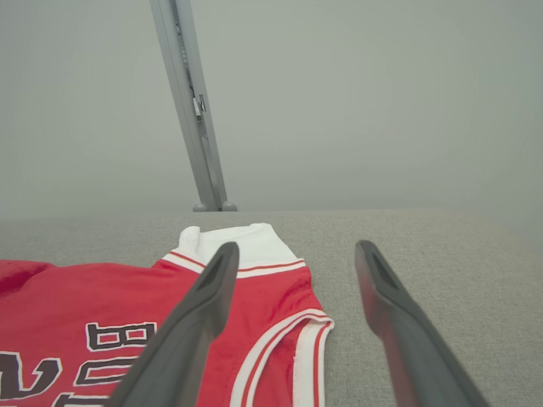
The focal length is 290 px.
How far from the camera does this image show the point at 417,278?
11.23 inches

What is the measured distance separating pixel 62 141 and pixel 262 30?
0.55 metres

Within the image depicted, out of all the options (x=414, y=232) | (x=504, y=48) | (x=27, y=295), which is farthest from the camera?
(x=504, y=48)

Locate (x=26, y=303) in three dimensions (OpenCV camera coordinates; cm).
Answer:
(-23.9, 9.7, 28.5)

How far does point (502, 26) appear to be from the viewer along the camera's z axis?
0.50 meters

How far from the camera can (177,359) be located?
62 millimetres

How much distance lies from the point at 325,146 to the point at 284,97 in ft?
0.45

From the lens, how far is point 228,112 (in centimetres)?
66.6

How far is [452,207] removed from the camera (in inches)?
26.40

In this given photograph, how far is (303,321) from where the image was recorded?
235 millimetres

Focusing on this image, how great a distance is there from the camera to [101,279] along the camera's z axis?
0.29 m

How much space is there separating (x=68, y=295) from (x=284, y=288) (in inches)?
8.17

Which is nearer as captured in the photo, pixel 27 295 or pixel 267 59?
pixel 27 295

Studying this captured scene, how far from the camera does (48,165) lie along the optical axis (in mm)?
787

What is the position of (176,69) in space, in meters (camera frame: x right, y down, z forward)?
(-0.198, -0.277, 0.637)

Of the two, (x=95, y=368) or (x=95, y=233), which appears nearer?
(x=95, y=368)

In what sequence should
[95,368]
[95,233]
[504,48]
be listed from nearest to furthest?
1. [95,368]
2. [95,233]
3. [504,48]

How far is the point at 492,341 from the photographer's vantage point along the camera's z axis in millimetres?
215

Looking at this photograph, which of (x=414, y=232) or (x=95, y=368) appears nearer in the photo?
(x=95, y=368)

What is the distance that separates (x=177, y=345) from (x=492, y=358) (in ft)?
0.83

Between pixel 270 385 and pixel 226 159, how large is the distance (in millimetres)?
586

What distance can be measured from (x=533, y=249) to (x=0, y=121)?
3.634ft

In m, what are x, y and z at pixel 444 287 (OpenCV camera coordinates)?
(0.173, 0.084, 0.271)
